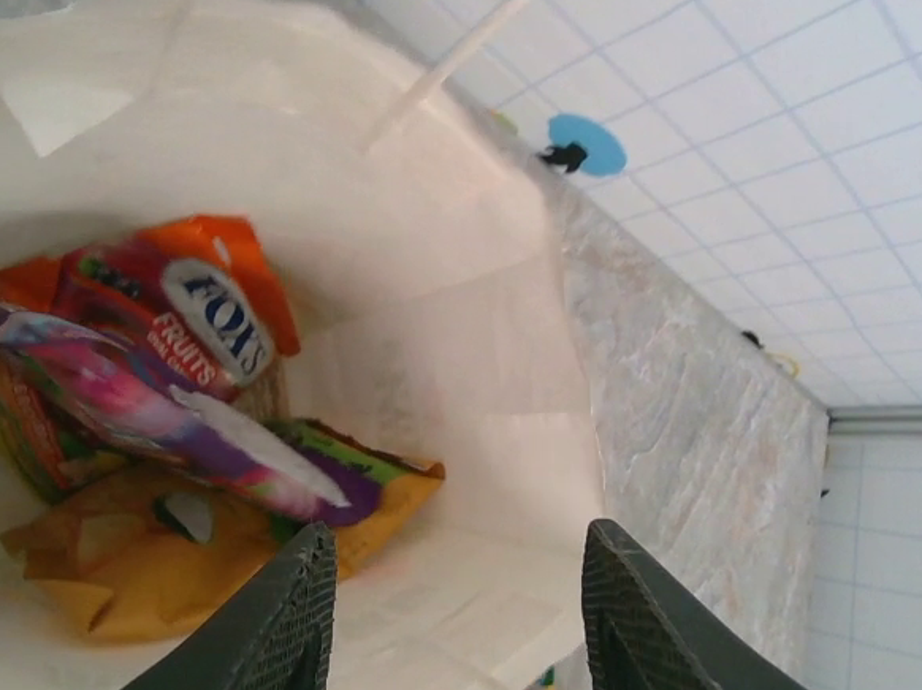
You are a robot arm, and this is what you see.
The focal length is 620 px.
Q: The red packet seen at (186, 312): nearer than 20 centimetres to the end effector's fingertips?
A: no
